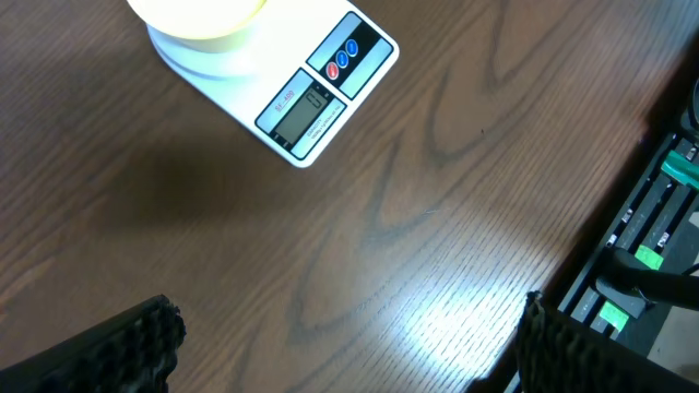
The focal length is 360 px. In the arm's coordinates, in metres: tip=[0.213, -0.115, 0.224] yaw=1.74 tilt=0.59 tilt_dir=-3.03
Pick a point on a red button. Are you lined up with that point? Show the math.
Red button: pixel (331, 70)
Going straight down, the gripper lands at: (341, 268)
Offset right in the image ≈ -0.013 m
Offset up in the image ≈ 0.180 m
Image right, in the arm's axes = (cos(yaw), sin(yaw)) = (cos(1.74), sin(1.74)) = (-0.168, 0.986)
Image up, in the arm's axes = (-sin(yaw), cos(yaw)) = (-0.986, -0.168)
Move = offset right · image right + offset up · image up = -0.013 · (-0.168, 0.986) + 0.180 · (-0.986, -0.168) = (-0.175, -0.043) m
Target = tip + move = (0.213, -0.115) + (-0.175, -0.043) = (0.038, -0.158) m
Distance to move = √((-0.175)² + (-0.043)²) = 0.180 m
Lined up (within 0.02 m)? 0.180 ≥ 0.02, so no
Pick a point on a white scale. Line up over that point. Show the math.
White scale: pixel (292, 82)
Going straight down, the gripper lands at: (341, 268)
Offset right in the image ≈ -0.048 m
Offset up in the image ≈ 0.165 m
Image right, in the arm's axes = (cos(yaw), sin(yaw)) = (cos(1.74), sin(1.74)) = (-0.168, 0.986)
Image up, in the arm's axes = (-sin(yaw), cos(yaw)) = (-0.986, -0.168)
Move = offset right · image right + offset up · image up = -0.048 · (-0.168, 0.986) + 0.165 · (-0.986, -0.168) = (-0.155, -0.075) m
Target = tip + move = (0.213, -0.115) + (-0.155, -0.075) = (0.058, -0.190) m
Distance to move = √((-0.155)² + (-0.075)²) = 0.172 m
Lined up already (within 0.02 m)? 0.172 ≥ 0.02, so no
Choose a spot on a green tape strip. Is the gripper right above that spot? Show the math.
Green tape strip: pixel (613, 314)
Going straight down, the gripper lands at: (341, 268)
Offset right in the image ≈ 0.250 m
Offset up in the image ≈ -0.041 m
Image right, in the arm's axes = (cos(yaw), sin(yaw)) = (cos(1.74), sin(1.74)) = (-0.168, 0.986)
Image up, in the arm's axes = (-sin(yaw), cos(yaw)) = (-0.986, -0.168)
Move = offset right · image right + offset up · image up = 0.250 · (-0.168, 0.986) + (-0.041) · (-0.986, -0.168) = (-0.002, 0.253) m
Target = tip + move = (0.213, -0.115) + (-0.002, 0.253) = (0.211, 0.138) m
Distance to move = √((-0.002)² + 0.253²) = 0.253 m
Lined up (within 0.02 m)? 0.253 ≥ 0.02, so no
